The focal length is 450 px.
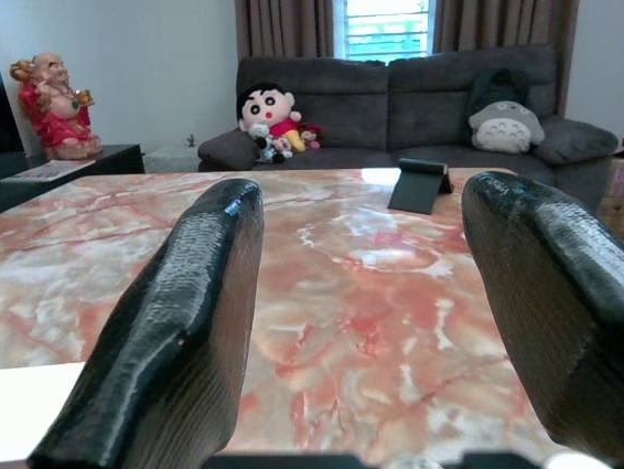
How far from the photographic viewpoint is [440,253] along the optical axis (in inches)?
20.28

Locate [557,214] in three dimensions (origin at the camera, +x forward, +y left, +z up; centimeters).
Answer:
(6.9, -3.8, 0.3)

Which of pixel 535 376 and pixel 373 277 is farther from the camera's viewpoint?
pixel 373 277

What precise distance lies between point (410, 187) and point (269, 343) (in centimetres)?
38.0

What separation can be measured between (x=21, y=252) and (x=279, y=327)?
40.7cm

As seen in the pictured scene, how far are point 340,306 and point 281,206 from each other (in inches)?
12.00

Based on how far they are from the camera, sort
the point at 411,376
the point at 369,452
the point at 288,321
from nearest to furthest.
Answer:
the point at 369,452, the point at 411,376, the point at 288,321

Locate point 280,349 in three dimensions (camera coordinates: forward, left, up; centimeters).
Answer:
(36.9, 2.6, -9.4)

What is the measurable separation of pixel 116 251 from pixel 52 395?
283mm

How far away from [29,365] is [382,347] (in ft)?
0.95

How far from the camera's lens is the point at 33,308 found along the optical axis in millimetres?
452

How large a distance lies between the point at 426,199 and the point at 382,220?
80 mm

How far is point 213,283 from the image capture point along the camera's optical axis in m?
0.06

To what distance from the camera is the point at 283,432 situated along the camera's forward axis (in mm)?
291

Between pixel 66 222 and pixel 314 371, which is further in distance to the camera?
pixel 66 222

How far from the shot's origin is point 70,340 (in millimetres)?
398

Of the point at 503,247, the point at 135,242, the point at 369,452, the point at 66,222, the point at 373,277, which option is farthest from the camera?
the point at 66,222

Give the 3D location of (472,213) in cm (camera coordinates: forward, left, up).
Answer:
(9.7, -3.5, 0.5)

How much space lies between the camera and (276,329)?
39.3cm

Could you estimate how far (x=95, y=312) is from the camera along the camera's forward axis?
43.5 centimetres

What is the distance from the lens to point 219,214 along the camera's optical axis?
7.3cm

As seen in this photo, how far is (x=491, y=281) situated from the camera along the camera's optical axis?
0.09 m

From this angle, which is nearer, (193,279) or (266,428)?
(193,279)
